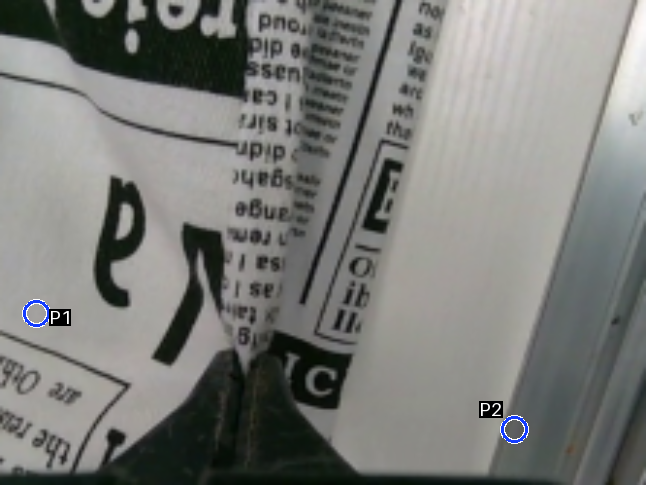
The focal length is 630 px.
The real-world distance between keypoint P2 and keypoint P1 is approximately 153mm.
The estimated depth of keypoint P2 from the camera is 201mm.
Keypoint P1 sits 183mm from the camera.
